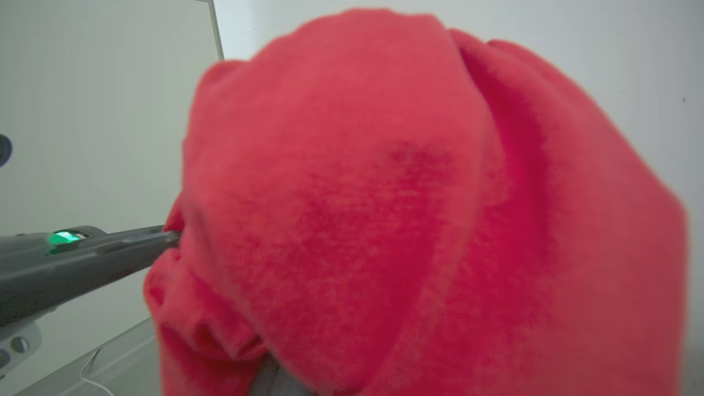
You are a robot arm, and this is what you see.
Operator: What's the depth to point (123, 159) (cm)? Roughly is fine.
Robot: 60
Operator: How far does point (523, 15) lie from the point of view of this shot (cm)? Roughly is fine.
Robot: 45
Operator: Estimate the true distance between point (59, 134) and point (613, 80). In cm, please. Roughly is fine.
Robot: 102
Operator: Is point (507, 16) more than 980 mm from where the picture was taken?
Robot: No.
